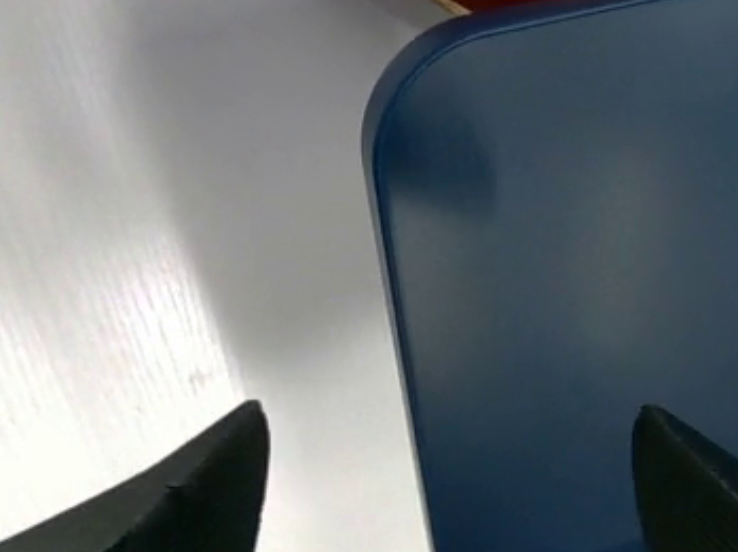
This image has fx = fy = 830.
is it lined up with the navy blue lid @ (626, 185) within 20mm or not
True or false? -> false
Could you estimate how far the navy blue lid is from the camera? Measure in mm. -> About 180mm from the camera.
